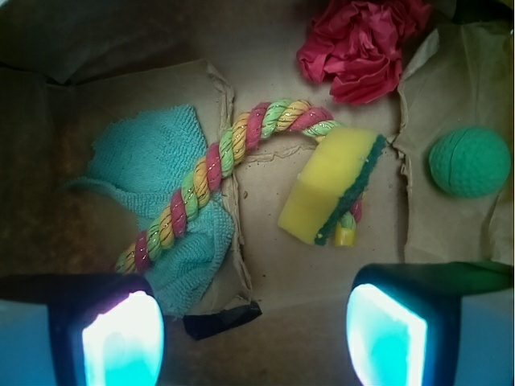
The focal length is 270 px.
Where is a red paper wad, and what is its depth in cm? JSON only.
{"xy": [357, 44], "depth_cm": 12.1}
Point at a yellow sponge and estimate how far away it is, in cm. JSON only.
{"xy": [331, 186], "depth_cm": 11.6}
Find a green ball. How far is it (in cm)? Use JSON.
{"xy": [470, 162], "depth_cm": 12.8}
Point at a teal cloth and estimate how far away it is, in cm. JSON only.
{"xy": [162, 206], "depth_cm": 15.9}
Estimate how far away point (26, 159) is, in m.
0.13
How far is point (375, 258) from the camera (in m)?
0.17
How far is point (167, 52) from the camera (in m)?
0.15
